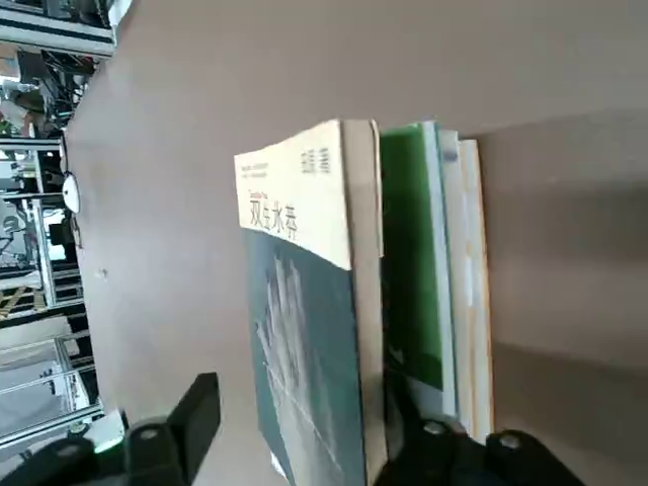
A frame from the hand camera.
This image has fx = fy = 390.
- dist point [534, 239] to the thin paperback book at [304, 304] (centimetres): 11
- point [603, 253] / point [126, 286] distance (centimetres): 99
- distance between point [110, 98] and point [304, 393] (centimetres): 83
- depth to point [126, 286] (centimetres): 94
- more remote of point [502, 20] and point [110, 98]: point [110, 98]
- distance camera to the thin paperback book at [304, 304] (centimetres): 19
- viewer distance to point [304, 393] (centimetres): 20
